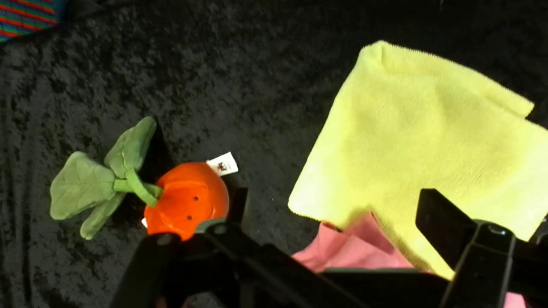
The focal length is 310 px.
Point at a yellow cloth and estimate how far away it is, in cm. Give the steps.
Position in the image: (427, 129)
Endpoints: (399, 248), (476, 72)
Size in pixels = sqrt((476 - 399)**2 + (248 - 72)**2) = 192 px
True size ~ 16.2 cm
Depth = focal length * true size / size in pixels = 310 * 16.2 / 192 = 26.2 cm
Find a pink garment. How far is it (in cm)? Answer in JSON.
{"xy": [358, 247], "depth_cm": 27.5}
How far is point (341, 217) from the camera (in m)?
0.294
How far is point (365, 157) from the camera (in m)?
0.279
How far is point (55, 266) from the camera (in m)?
0.384
